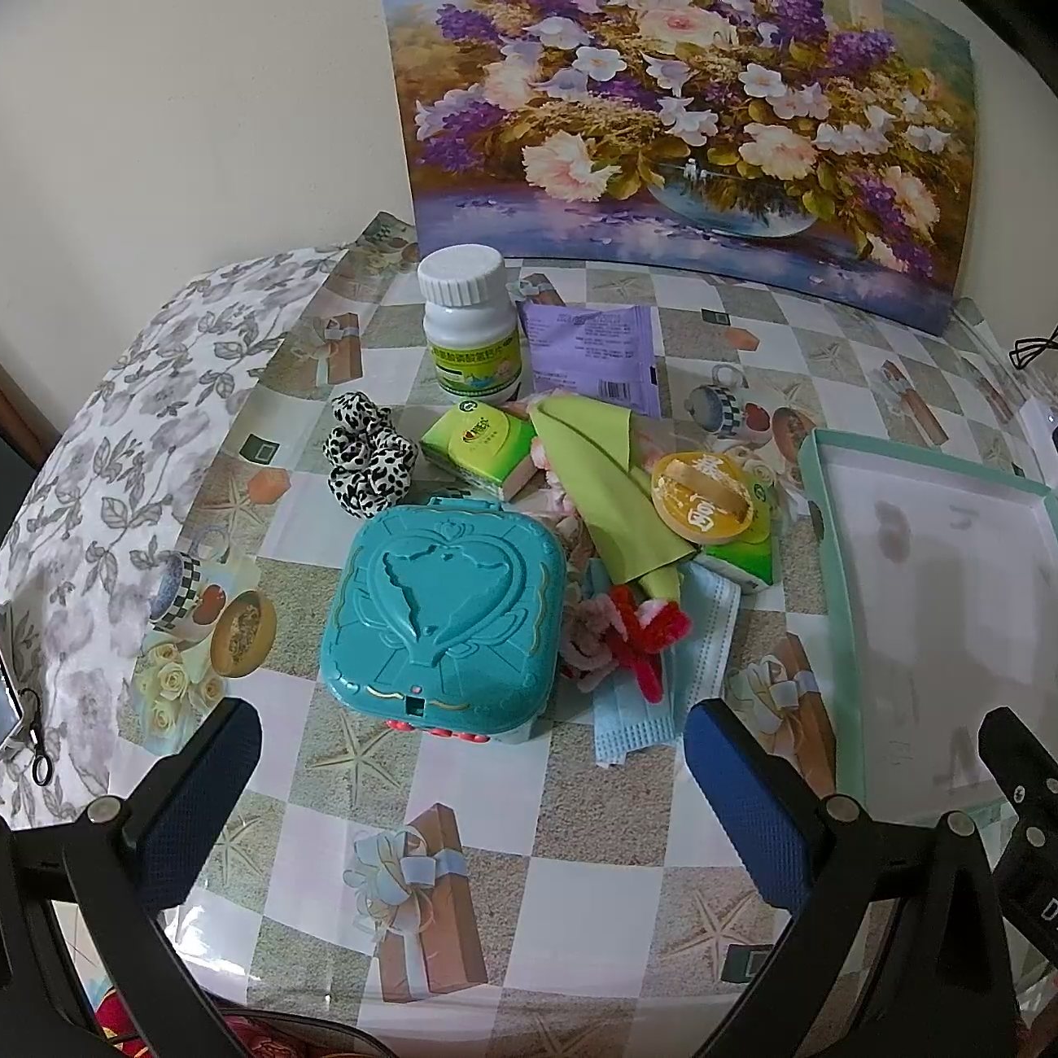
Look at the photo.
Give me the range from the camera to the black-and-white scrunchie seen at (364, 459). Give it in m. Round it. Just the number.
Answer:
0.29
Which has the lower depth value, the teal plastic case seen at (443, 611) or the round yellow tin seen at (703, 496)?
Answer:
teal plastic case
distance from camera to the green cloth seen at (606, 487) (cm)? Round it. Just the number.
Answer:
22
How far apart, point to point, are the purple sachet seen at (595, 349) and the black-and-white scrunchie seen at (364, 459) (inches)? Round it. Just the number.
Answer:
6
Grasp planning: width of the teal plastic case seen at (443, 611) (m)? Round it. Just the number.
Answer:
0.08
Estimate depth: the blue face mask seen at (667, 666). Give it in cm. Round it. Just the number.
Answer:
20
